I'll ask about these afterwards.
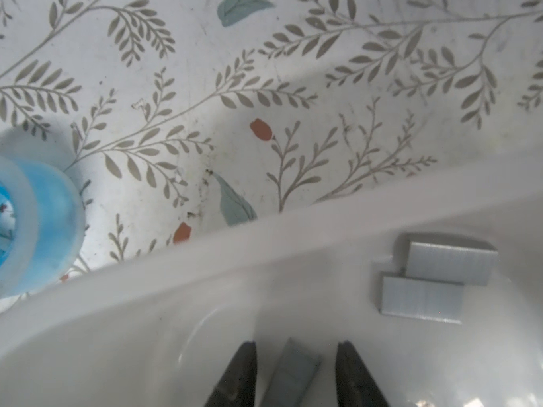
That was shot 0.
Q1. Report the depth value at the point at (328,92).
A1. About 10.3 cm.

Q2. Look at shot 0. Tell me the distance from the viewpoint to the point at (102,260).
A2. About 11.6 cm.

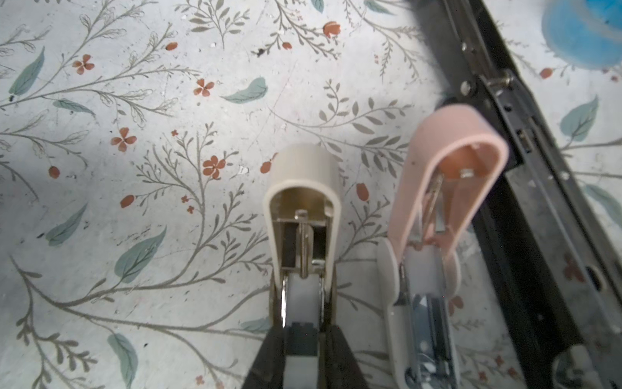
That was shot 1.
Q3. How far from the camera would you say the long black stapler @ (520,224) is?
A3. About 11.3 cm.

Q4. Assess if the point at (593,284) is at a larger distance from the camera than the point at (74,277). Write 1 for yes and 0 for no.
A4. 0

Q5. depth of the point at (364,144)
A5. About 14.6 cm.

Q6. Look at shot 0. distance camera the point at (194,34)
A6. About 11.5 cm.

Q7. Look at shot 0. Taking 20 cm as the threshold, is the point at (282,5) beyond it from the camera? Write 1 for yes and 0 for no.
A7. 0

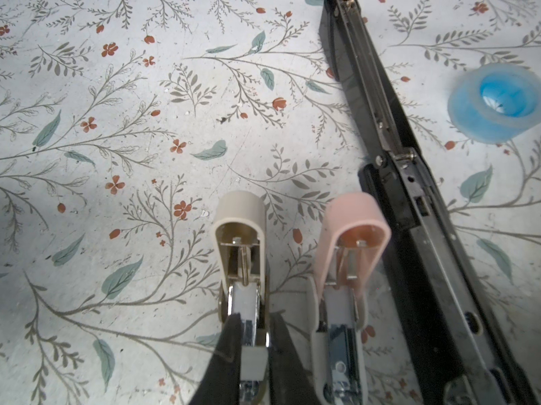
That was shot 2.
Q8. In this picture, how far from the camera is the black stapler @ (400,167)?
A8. About 14.0 cm.

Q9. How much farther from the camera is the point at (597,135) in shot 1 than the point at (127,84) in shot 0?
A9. 2.5 cm.

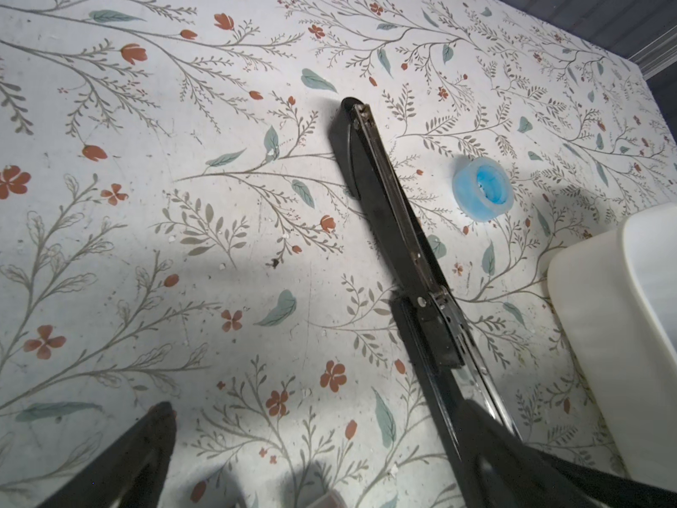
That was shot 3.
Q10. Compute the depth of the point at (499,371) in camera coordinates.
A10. About 22.6 cm.

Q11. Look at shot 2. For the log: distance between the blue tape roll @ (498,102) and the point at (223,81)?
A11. About 21.1 cm.

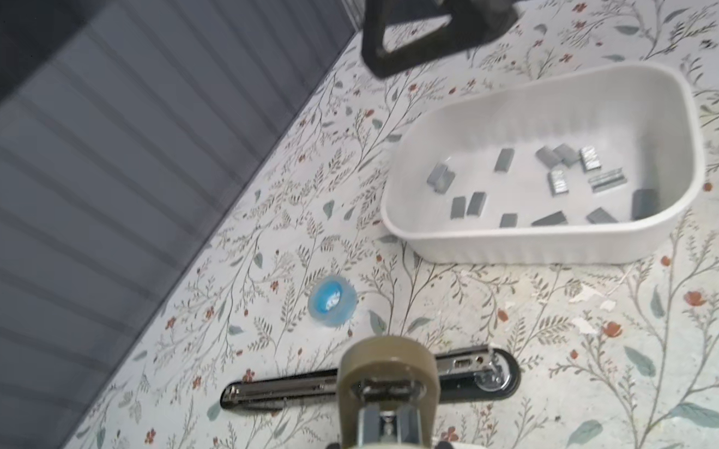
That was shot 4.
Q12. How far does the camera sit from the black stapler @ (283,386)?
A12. About 34.2 cm.

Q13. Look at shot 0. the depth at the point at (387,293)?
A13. About 9.0 cm.

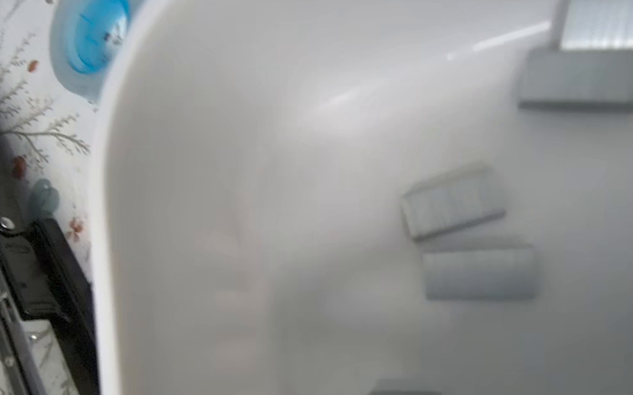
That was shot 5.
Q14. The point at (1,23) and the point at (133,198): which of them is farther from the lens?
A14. The point at (1,23).

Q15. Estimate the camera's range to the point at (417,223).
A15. About 13.3 cm.

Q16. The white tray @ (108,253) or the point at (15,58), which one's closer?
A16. The white tray @ (108,253).

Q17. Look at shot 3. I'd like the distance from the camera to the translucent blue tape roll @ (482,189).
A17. About 26.7 cm.

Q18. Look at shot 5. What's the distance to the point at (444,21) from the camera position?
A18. About 13.4 cm.

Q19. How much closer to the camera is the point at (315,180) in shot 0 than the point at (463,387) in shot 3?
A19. 7.7 cm.

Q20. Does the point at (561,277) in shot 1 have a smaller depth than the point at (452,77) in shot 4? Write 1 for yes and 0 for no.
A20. 1

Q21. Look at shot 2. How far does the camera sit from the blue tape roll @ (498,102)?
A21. About 17.7 cm.

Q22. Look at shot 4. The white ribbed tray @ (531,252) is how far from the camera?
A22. About 29.1 cm.

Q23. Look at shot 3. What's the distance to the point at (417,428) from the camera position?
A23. About 18.6 cm.

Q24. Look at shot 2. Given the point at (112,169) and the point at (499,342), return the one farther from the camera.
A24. The point at (112,169).

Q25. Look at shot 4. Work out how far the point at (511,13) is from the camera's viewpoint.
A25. About 13.4 cm.

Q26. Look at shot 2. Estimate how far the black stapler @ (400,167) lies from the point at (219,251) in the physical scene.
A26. About 11.5 cm.

